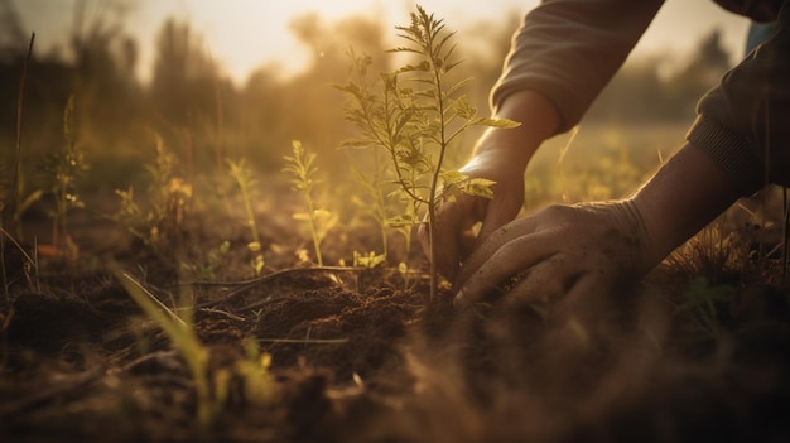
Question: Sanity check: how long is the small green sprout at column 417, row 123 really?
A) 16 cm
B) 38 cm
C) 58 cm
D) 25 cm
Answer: D

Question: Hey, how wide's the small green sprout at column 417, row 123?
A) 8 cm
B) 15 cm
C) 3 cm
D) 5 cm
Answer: B

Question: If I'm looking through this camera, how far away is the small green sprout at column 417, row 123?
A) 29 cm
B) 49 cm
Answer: B

